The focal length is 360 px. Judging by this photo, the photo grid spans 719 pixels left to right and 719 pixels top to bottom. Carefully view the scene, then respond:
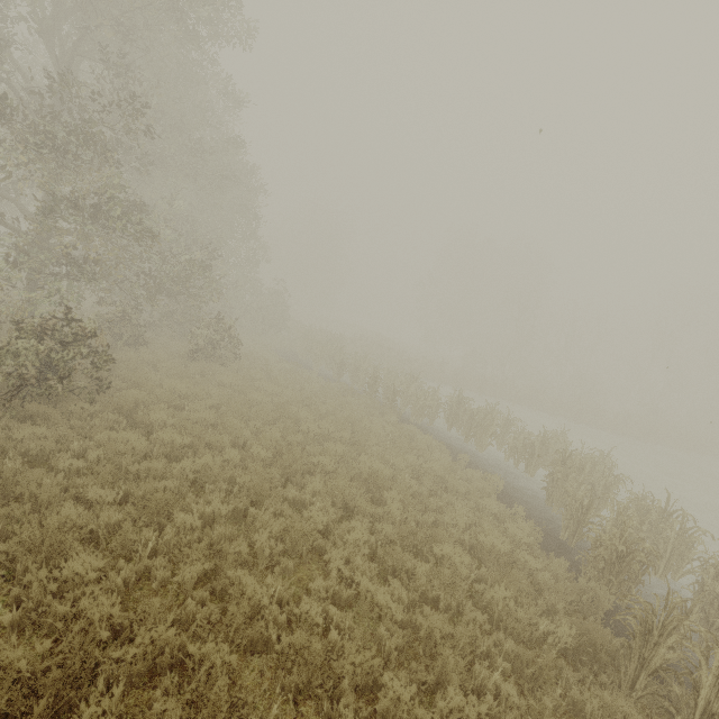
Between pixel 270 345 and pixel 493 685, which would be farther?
pixel 270 345

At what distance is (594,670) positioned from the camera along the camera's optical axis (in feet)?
17.0

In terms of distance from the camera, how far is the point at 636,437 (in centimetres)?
2912

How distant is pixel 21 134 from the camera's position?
33.1 feet

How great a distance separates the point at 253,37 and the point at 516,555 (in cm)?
1876

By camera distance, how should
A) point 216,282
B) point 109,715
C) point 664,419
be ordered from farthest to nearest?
point 664,419 → point 216,282 → point 109,715

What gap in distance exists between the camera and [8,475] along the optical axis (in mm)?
5656

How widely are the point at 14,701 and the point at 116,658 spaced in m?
0.75

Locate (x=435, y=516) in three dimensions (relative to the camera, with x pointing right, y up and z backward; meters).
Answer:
(1.77, -3.65, -8.38)

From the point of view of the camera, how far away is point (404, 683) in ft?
14.0

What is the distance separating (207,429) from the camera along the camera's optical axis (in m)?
9.56

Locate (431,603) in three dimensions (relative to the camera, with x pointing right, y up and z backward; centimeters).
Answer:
(120, -406, -597)

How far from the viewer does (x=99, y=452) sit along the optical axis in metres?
6.97

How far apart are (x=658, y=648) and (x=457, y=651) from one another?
2.65 m

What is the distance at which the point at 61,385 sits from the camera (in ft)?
26.1

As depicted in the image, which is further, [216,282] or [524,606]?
[216,282]

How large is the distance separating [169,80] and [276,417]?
15090 millimetres

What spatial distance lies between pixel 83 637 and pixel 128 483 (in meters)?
2.90

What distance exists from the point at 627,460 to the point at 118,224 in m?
27.1

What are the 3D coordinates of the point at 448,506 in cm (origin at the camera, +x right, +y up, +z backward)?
(225, -370, -906)

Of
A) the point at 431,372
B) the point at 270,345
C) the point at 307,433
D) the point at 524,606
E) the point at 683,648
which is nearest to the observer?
the point at 524,606

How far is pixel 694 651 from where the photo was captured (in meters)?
4.51
